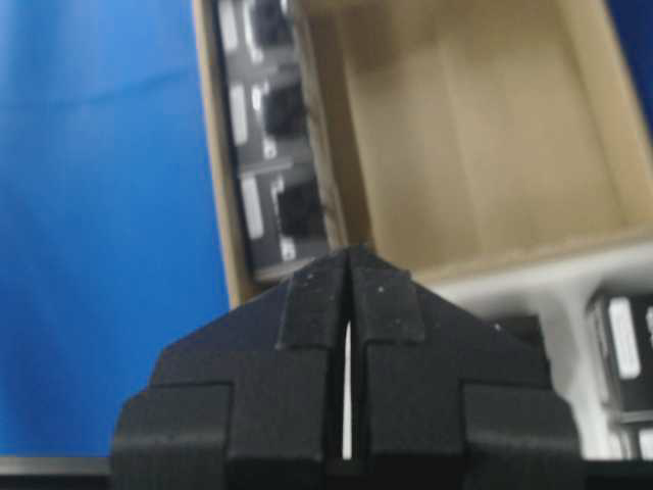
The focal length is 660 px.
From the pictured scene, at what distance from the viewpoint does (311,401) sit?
8.3cm

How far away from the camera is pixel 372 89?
16.56 inches

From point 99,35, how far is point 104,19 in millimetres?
12

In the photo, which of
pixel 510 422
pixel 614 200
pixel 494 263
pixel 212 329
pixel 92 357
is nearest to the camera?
pixel 510 422

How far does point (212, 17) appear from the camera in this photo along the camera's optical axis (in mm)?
409

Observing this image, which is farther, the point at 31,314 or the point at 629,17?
the point at 31,314

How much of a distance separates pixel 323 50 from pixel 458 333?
0.367 meters

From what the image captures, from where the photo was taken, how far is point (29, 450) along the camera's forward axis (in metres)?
0.430

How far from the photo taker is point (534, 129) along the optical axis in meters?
0.391

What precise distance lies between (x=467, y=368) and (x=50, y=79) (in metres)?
0.474

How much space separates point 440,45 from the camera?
416 mm

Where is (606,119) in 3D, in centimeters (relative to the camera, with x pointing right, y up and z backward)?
(15.5, 7.3, -36.1)

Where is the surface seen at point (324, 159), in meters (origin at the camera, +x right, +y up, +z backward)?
(0.002, 0.056, -0.396)

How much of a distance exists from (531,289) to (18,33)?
0.412 meters

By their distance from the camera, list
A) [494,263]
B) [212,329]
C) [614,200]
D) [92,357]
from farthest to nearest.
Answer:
1. [92,357]
2. [614,200]
3. [494,263]
4. [212,329]

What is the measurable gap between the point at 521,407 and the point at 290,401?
2.8 centimetres

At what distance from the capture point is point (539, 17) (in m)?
0.404

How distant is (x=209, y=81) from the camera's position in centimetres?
38.5

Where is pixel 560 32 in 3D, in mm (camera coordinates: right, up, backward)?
(143, 133, -398)

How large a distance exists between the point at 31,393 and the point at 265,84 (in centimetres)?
25.4

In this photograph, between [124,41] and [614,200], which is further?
[124,41]

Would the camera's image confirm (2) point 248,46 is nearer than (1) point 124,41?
Yes

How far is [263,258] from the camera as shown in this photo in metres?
0.366
